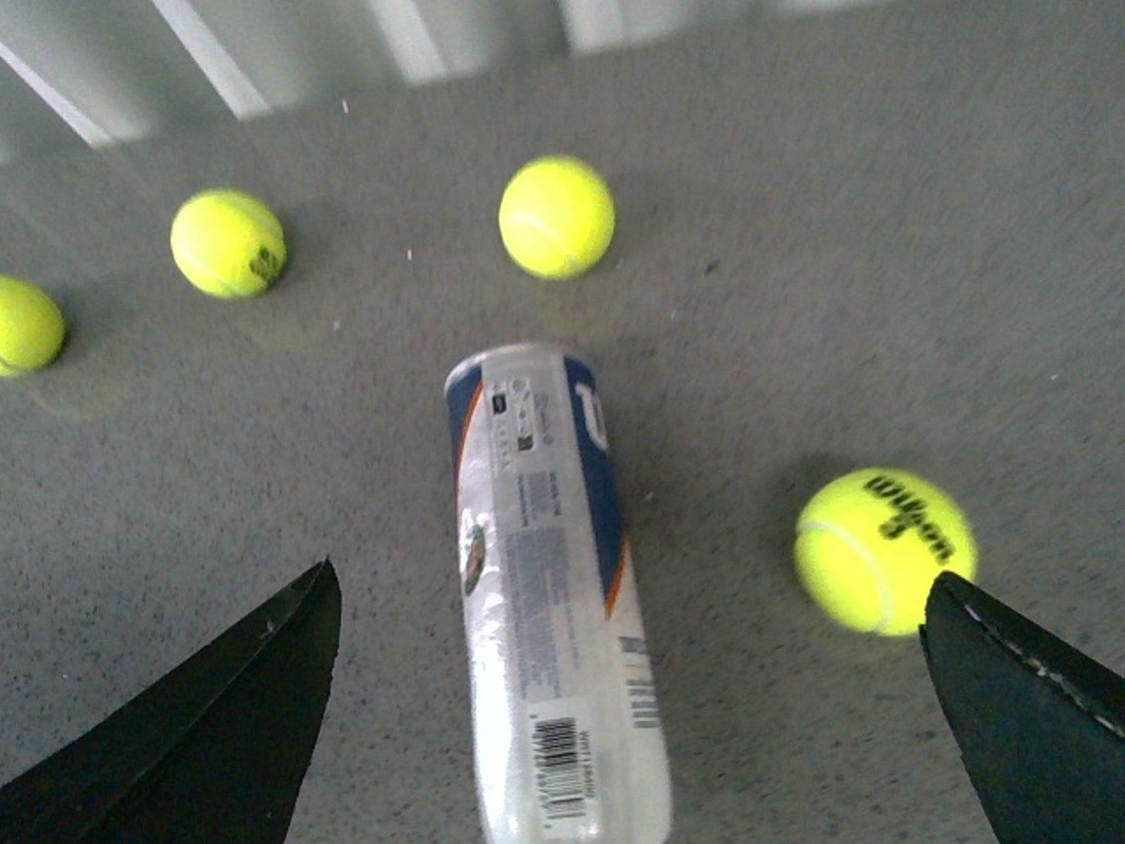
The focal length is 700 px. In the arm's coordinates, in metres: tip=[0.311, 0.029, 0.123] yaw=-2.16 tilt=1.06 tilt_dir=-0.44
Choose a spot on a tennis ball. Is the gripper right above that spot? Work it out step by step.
Tennis ball: pixel (881, 531)
Where the gripper would land: (714, 746)
Gap right in the picture ≈ 0.072 m
Gap up in the picture ≈ 0.067 m
Picture right, in the arm's axes = (cos(yaw), sin(yaw)) = (cos(-2.16), sin(-2.16)) = (-0.556, -0.831)
Picture up, in the arm's axes = (-sin(yaw), cos(yaw)) = (0.831, -0.556)
Move = gap right × picture right + gap up × picture up = 0.072 × (-0.556, -0.831) + 0.067 × (0.831, -0.556) = (0.016, -0.097) m
New position = tip + move = (0.311, 0.029) + (0.016, -0.097) = (0.327, -0.068) m
Length of the move = √(0.016² + (-0.097)²) = 0.098 m
Lined up (within 0.02 m)? 0.098 ≥ 0.02, so no
